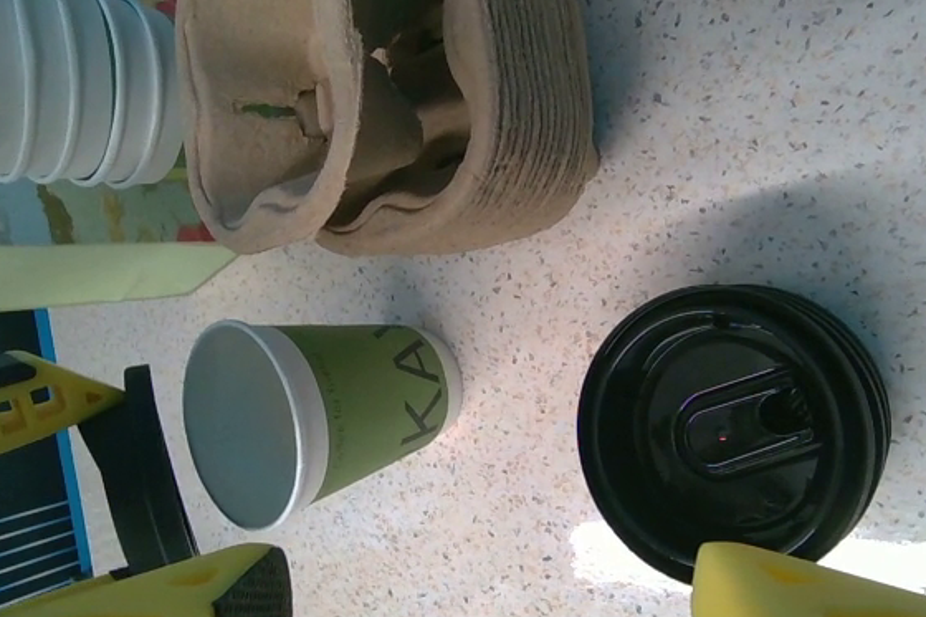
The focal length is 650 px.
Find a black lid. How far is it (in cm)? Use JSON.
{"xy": [733, 414], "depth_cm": 20.2}
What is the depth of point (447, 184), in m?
0.213
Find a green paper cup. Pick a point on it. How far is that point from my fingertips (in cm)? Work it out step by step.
Where the fingertips would meet: pixel (486, 574), depth ≈ 9.3 cm
Green paper cup: pixel (296, 411), depth ≈ 24.0 cm
Forward = object depth - fingertip depth = 24.0 - 9.3 = 14.7 cm
Right of the fingertips ≈ -6.8 cm
Down from the fingertips ≈ -0.6 cm
Total distance = √(forward² + right² + down²) = √(14.7² + (-6.8)² + (-0.6)²) = 16.2 cm
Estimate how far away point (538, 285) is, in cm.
29.5
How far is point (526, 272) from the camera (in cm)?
29.8
